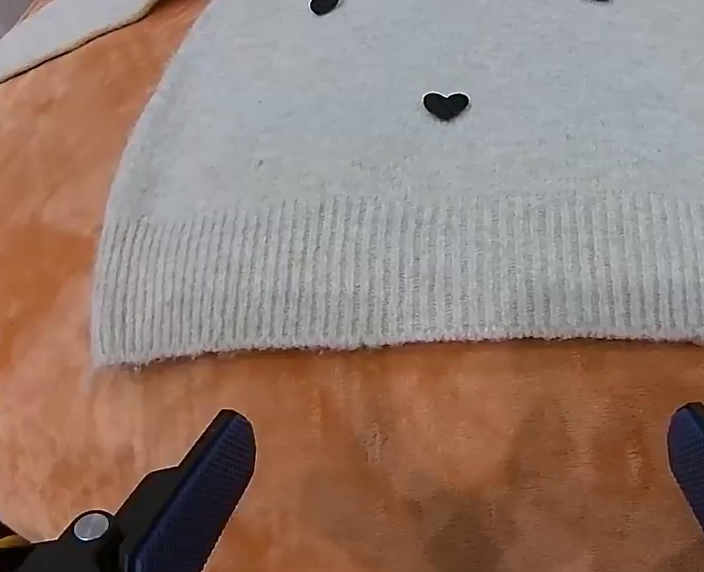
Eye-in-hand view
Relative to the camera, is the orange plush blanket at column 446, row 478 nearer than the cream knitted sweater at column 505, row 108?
Yes.
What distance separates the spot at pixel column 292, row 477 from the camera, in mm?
172 millimetres.
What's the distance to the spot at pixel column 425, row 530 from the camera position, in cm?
15.2 centimetres.
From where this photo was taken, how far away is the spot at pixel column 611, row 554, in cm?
13.1 centimetres.
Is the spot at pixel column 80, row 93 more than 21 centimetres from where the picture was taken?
Yes.
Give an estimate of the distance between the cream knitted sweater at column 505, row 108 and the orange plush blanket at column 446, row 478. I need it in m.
0.156 metres.
